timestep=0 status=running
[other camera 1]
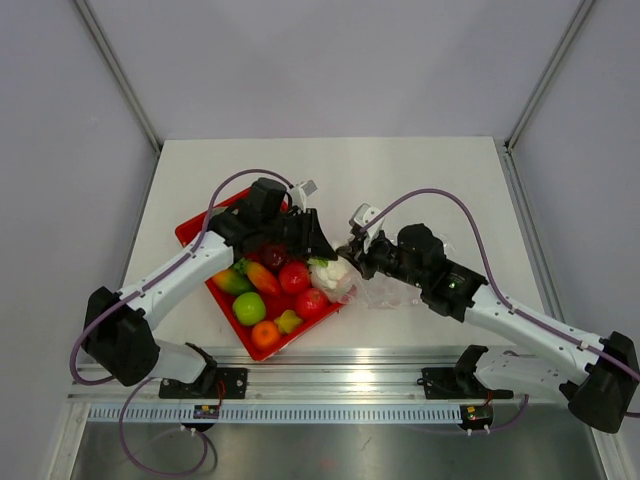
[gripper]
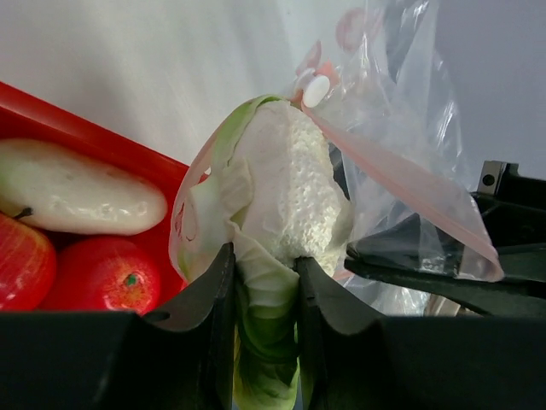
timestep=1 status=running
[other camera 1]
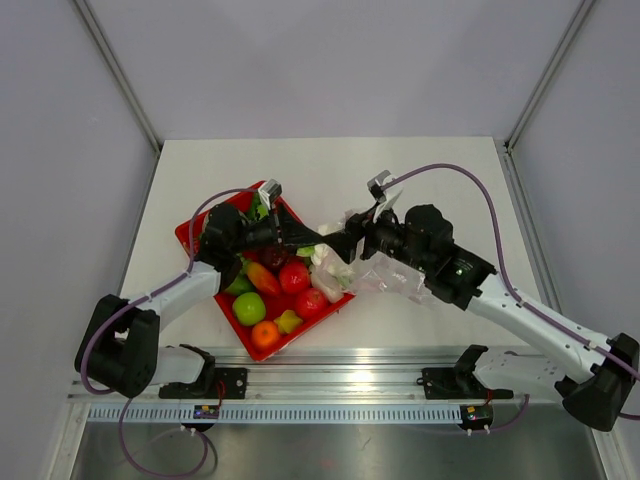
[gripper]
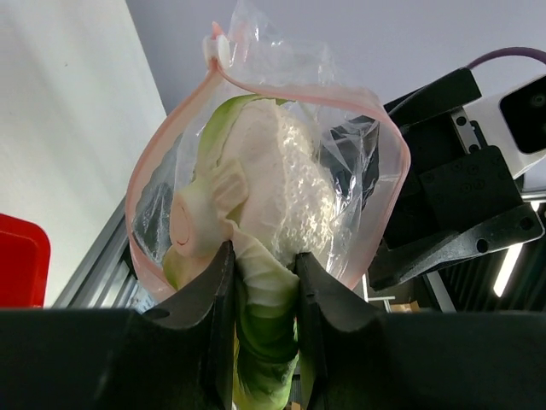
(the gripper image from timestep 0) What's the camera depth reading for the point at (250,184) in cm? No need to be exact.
Close to 13 cm.
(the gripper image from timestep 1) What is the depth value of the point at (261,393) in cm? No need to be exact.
The point at (261,393) sits about 12 cm away.
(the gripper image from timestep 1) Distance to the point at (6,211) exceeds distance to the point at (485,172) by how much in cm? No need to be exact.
By about 9 cm.
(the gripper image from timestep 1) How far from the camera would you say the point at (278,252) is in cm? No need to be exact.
12 cm from the camera.
